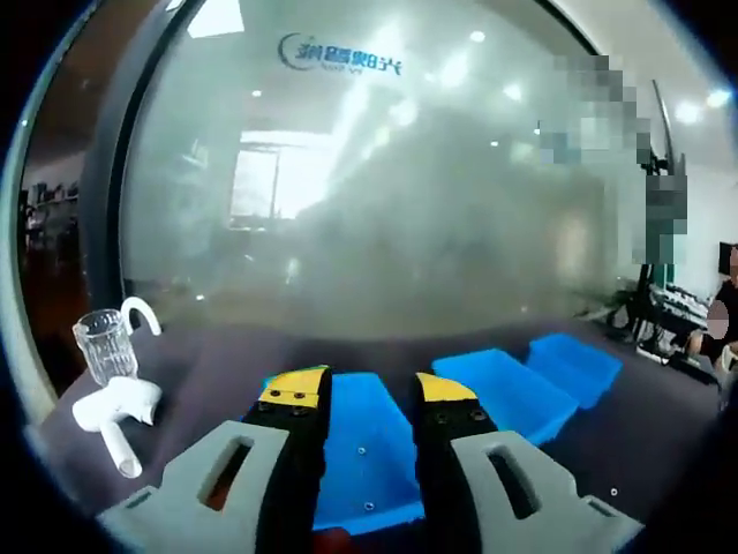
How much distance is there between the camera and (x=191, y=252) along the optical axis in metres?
0.336

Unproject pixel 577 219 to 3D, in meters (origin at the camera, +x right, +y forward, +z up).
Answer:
(0.666, 0.598, 0.157)

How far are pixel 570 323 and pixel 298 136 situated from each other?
0.836 metres

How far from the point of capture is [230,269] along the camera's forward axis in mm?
364

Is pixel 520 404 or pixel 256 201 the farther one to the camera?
pixel 256 201

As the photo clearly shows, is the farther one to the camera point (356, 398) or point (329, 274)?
point (329, 274)

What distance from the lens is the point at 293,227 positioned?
1.247 feet

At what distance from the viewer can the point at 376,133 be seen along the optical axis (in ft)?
1.242

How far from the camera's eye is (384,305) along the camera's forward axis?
0.457 meters

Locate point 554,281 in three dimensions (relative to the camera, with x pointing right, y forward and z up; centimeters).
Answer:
(54.9, 61.1, -4.2)

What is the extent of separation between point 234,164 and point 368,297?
13.05 inches

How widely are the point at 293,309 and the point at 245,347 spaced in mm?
112

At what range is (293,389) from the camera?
84 millimetres

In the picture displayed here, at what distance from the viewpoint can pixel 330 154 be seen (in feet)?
1.206

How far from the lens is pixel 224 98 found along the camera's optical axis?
0.943 ft

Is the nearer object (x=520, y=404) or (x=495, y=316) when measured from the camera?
(x=520, y=404)

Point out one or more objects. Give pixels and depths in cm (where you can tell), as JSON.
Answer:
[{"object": "clear ribbed glass", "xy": [106, 345]}, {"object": "dark counter", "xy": [219, 369], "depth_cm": 26.8}]

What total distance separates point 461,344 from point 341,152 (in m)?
0.418
